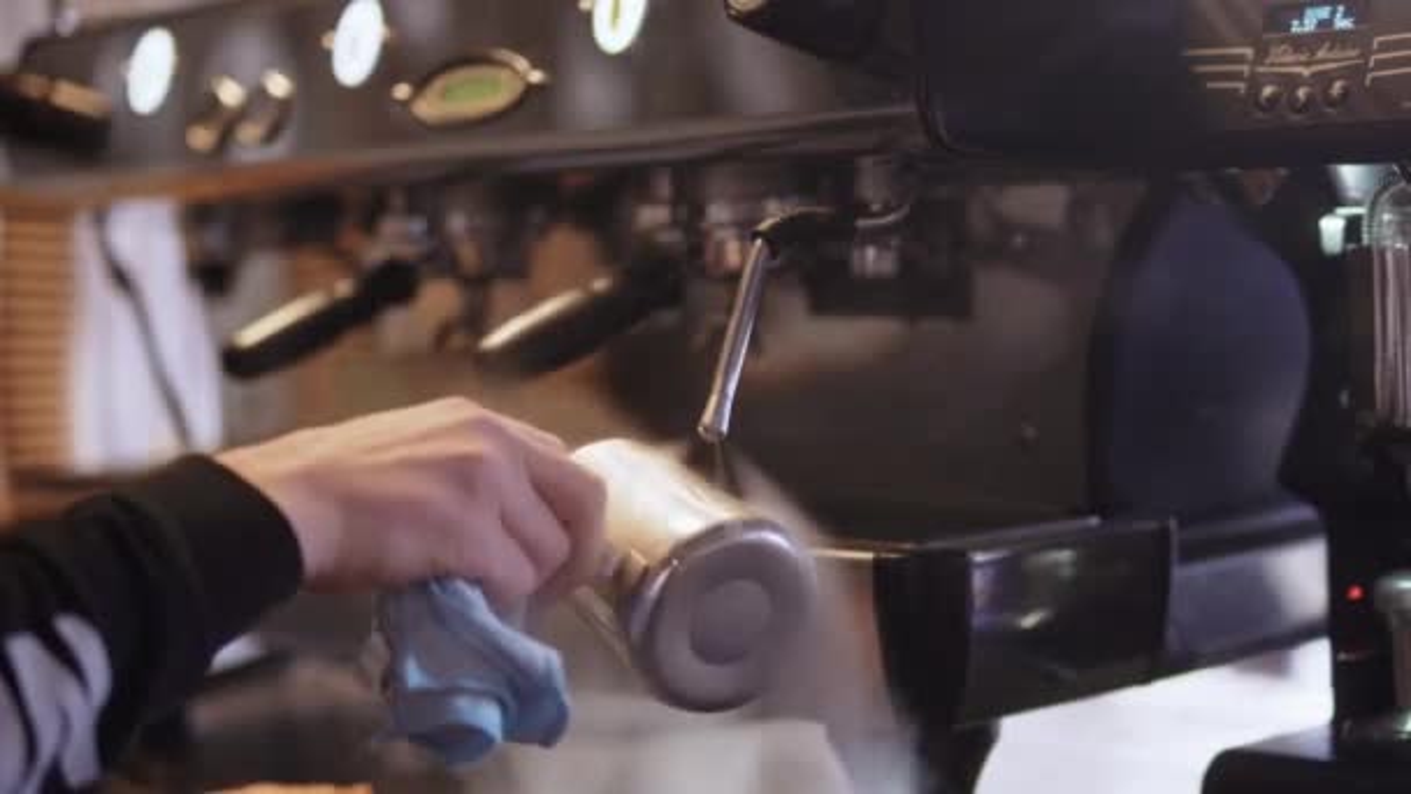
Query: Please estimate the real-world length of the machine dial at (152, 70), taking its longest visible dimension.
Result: Roughly 0.05 metres.
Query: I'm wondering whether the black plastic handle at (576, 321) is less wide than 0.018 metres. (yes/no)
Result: No.
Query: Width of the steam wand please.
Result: Roughly 0.01 metres.
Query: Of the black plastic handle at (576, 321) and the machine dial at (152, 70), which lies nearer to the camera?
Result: The black plastic handle.
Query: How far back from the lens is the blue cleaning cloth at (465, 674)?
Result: Roughly 1.17 metres.
